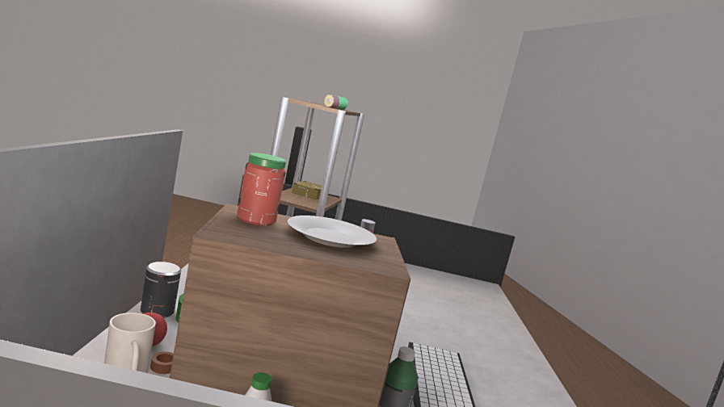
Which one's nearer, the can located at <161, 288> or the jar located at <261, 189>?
The jar
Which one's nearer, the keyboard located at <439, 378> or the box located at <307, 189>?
The keyboard
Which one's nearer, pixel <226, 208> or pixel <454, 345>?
Pixel <226, 208>
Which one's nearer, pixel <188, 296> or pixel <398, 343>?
Pixel <188, 296>
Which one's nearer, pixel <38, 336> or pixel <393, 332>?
Pixel <393, 332>
